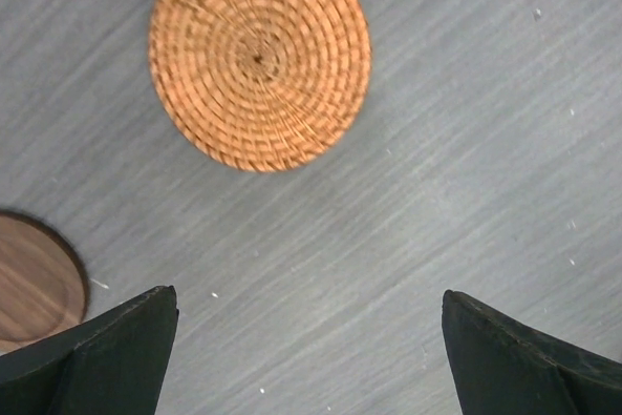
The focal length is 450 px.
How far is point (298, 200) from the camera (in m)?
0.25
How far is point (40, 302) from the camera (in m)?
0.26
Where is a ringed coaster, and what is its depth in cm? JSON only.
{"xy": [8, 287], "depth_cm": 26.1}
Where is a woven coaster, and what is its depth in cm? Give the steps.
Pixel: (261, 49)
Edges: (153, 79), (368, 79)
Apparent size = 368 - 153 = 215 px
Real size: about 10.6 cm
Depth = focal length * real size / apparent size = 450 * 10.6 / 215 = 22.2 cm
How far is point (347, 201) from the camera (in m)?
0.25
